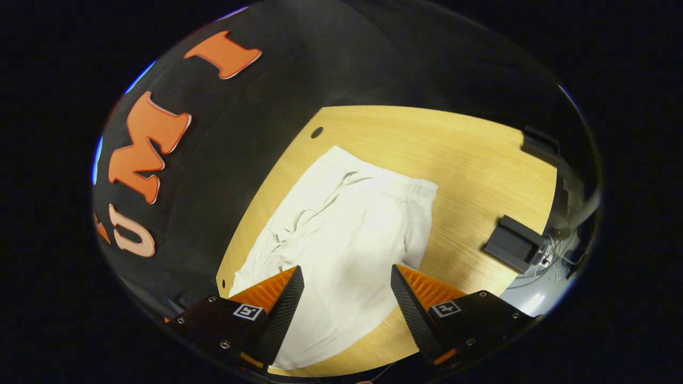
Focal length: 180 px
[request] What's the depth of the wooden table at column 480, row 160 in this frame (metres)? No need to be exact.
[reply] roughly 0.19 m
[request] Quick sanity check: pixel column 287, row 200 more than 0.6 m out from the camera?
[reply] no
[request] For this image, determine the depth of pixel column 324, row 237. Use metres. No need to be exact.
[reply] roughly 0.30 m
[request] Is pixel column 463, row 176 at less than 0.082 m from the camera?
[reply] no
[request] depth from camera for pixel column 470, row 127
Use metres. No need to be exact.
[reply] roughly 0.22 m
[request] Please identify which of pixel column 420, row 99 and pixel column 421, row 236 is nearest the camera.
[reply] pixel column 421, row 236
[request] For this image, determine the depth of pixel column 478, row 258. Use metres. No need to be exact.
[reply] roughly 0.15 m
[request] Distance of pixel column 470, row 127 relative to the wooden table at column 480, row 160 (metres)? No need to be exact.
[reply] roughly 0.09 m
